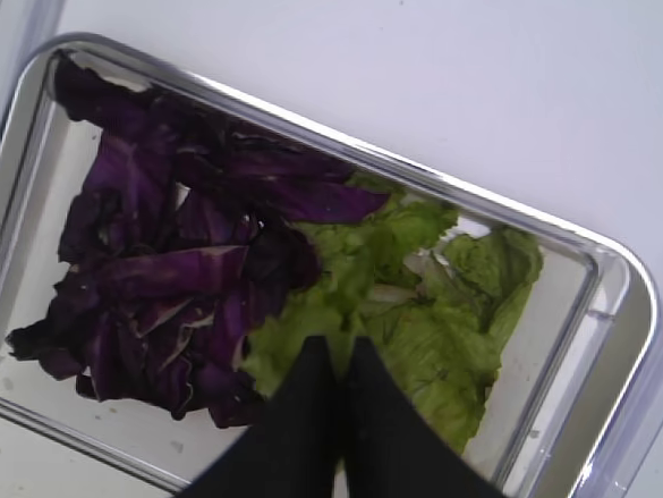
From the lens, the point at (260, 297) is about 0.220 meters away.
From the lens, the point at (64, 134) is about 0.239 meters away.
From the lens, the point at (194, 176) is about 0.218 meters away.
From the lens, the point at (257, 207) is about 0.207 meters away.
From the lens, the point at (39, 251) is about 0.249 meters away.
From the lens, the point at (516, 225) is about 0.211 meters away.
